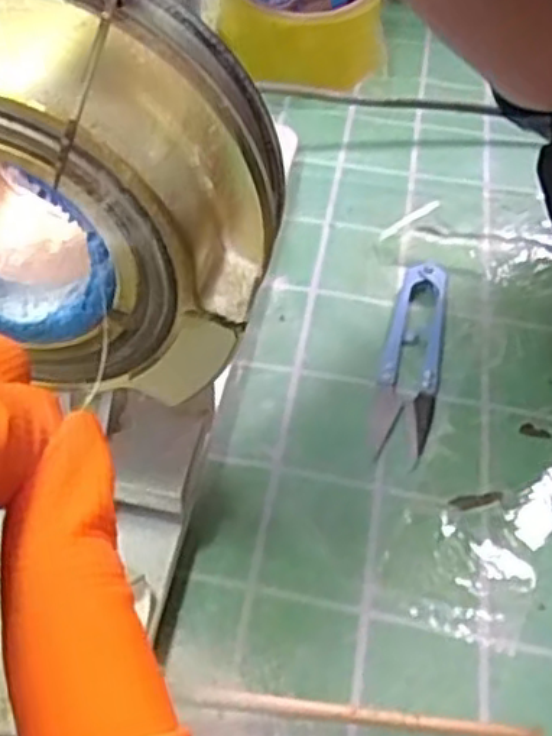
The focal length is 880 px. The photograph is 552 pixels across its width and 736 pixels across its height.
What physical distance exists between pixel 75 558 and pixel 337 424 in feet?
0.758

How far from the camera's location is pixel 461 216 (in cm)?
43.7

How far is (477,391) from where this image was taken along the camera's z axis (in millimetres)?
370

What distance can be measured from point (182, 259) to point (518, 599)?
189 millimetres

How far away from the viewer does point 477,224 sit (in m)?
0.435

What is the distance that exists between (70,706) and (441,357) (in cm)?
27.8

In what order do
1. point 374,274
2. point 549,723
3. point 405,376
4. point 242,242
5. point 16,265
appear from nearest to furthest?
point 242,242 → point 16,265 → point 549,723 → point 405,376 → point 374,274

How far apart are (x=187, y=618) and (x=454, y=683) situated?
0.284ft

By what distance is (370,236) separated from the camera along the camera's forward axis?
1.398 ft

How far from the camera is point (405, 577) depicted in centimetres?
31.9

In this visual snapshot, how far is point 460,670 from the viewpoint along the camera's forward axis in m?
0.299

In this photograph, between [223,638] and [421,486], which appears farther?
[421,486]

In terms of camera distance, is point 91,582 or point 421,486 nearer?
point 91,582

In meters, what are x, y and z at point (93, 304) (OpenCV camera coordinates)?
(-0.044, -0.016, 0.210)

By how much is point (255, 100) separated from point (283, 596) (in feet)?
0.585

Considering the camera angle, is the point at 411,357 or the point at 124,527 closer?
the point at 124,527

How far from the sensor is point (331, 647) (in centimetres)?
30.3

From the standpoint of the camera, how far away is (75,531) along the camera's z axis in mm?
133

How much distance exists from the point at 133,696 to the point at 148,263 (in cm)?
9.7

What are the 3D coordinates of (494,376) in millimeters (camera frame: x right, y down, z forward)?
(91, 2, 376)

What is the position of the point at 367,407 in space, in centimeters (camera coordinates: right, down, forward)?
(3.7, 1.4, 36.3)

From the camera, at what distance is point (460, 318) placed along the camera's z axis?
0.393 metres

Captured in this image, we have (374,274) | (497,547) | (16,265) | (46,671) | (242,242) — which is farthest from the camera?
(374,274)
